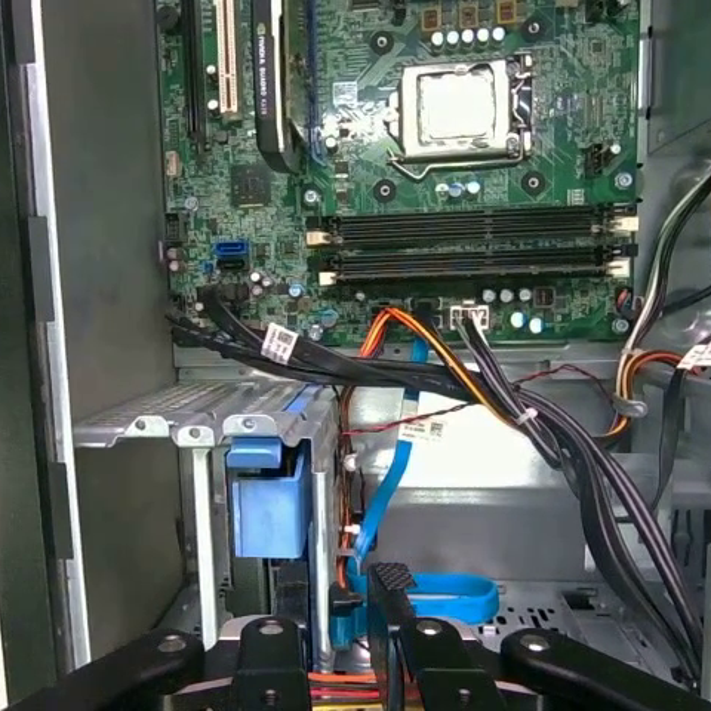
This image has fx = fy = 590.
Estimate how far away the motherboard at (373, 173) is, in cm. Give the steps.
Real size ~ 24.5 cm
Endpoints: (165, 173), (637, 173)
Size in pixels = 637 - 165 = 472 px
Depth = focal length * real size / size in pixels = 590 * 24.5 / 472 = 30.6 cm
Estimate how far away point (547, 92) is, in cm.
29.3
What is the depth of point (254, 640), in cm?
10.9
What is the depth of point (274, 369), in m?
0.268
